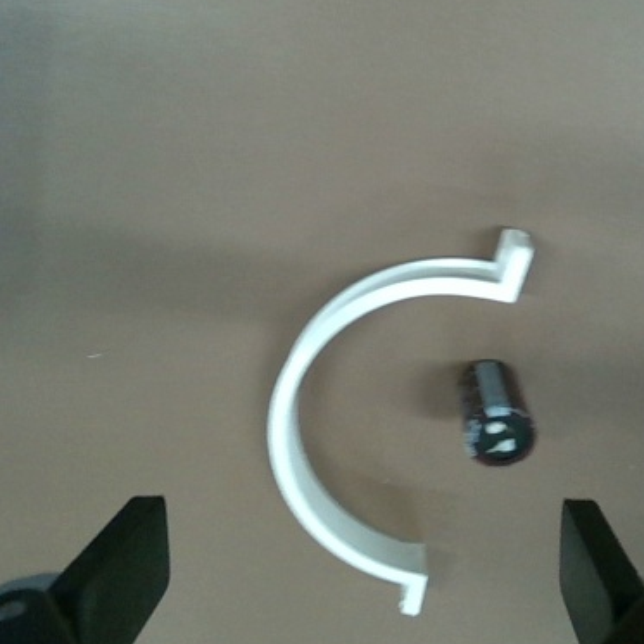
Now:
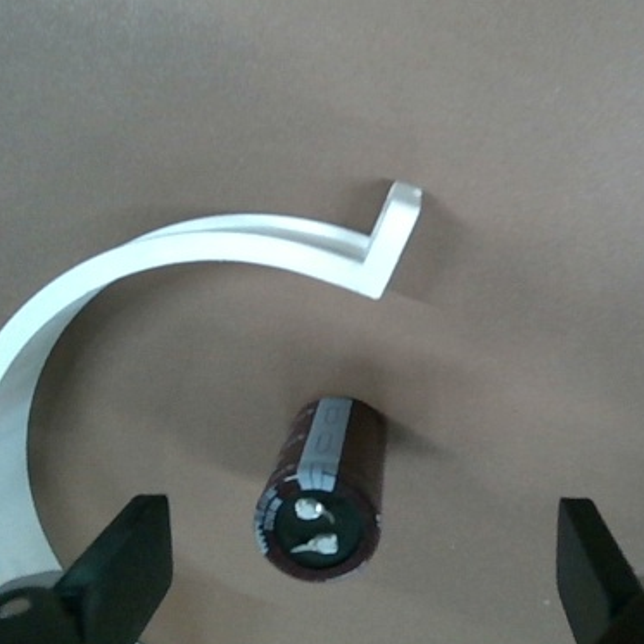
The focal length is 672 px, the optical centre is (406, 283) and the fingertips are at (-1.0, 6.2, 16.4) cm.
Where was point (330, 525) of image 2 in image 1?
[510, 434]
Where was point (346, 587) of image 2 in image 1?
[520, 469]
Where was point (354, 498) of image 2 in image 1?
[521, 417]
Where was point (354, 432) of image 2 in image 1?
[507, 380]
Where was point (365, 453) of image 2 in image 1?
[516, 390]
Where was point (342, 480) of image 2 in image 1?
[513, 408]
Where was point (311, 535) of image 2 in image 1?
[497, 441]
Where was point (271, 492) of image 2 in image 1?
[473, 422]
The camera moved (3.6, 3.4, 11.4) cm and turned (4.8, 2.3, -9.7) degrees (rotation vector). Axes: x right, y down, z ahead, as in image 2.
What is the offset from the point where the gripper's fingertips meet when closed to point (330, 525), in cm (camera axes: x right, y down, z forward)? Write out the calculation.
Same point in image 1: (510, 434)
Lens distortion: small
Corrected for the turn = (510, 434) rotated by (-4.8, -2.3, 9.7) degrees = (453, 507)
Parallax in x = 453 - 330 = 123 px
Pixels from centre = 453 - 406 = 47 px
Depth = (focal length × move right - pixels from centre × move ahead) / parallax = (672 × 3.6 - 47 × 11.4) / 123 = (2419.2 - 535.8) / 123 = 1883.4 / 123 = 15.3 cm
Right of the camera = (x - centre x) × depth / focal length = (330 - 406) × 15.3 / 672 = -1.7 cm
Down from the camera = (y - centre y) × depth / focal length = (525 - 283) × 15.3 / 672 = 5.5 cm
Offset = (right, down, depth) - fingertips = (-1.7, 5.5, 15.3) - (-1.0, 6.2, 16.4) = (-0.7, -0.7, -1.1) cm
Between the fingers? yes
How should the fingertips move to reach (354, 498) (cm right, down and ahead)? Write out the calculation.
Same point in image 1: (521, 417)
Lens distortion: small
Corrected for the turn = (521, 417) rotated by (-4.8, -2.3, 9.7) degrees = (466, 491)
Parallax in x = 466 - 354 = 112 px
Pixels from centre = 466 - 406 = 60 px
Depth = (focal length × move right - pixels from centre × move ahead) / parallax = (672 × 3.6 - 60 × 11.4) / 112 = (2419.2 - 684) / 112 = 1735.2 / 112 = 15.5 cm
Right of the camera = (x - centre x) × depth / focal length = (354 - 406) × 15.5 / 672 = -1.2 cm
Down from the camera = (y - centre y) × depth / focal length = (498 - 283) × 15.5 / 672 = 5.0 cm
Offset = (right, down, depth) - fingertips = (-1.2, 5.0, 15.5) - (-1.0, 6.2, 16.4) = (-0.2, -1.2, -0.9) cm
Between the fingers? maybe
